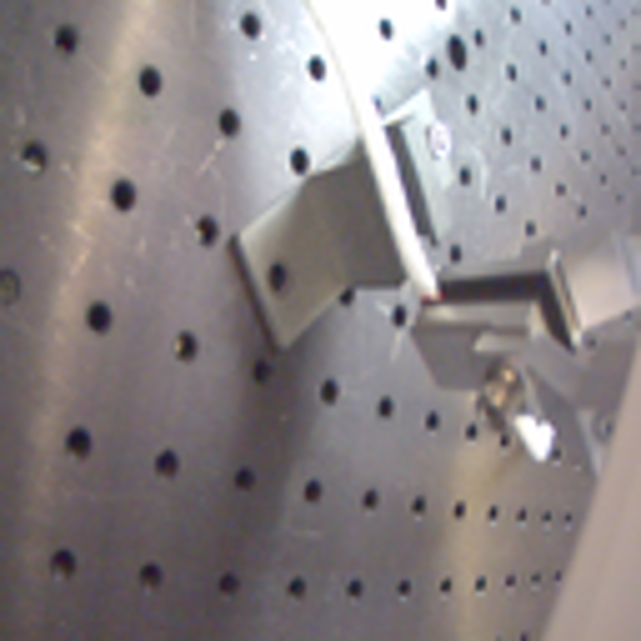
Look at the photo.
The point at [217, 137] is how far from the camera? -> Approximately 0.143 meters
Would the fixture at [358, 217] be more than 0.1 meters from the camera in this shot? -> Yes
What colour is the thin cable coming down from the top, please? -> White or off-white.
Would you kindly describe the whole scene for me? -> A shiny metal surface covered in rows of dark, round holes fills most of the view. Angled grey metal pieces stand near the middle and right, with a thin white cable running down to them from the top. A pale, blurry object is partly visible in the lower right corner.
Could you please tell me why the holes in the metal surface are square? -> The holes in the metal surface actually look round, not square.
